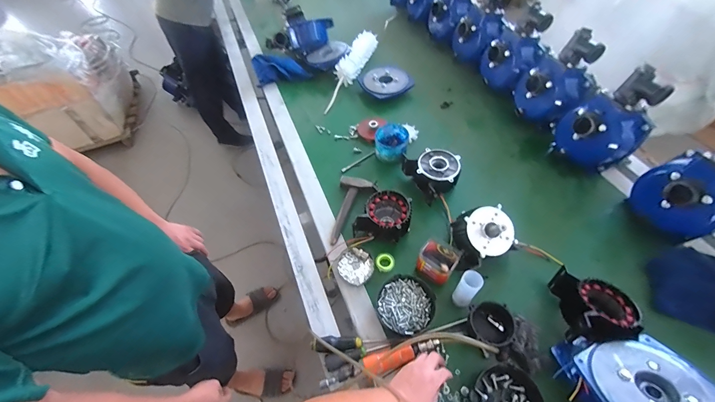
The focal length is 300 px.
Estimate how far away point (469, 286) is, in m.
0.720
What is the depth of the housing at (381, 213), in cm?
89.5
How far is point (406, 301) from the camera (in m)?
0.740
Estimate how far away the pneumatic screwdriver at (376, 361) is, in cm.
68.3
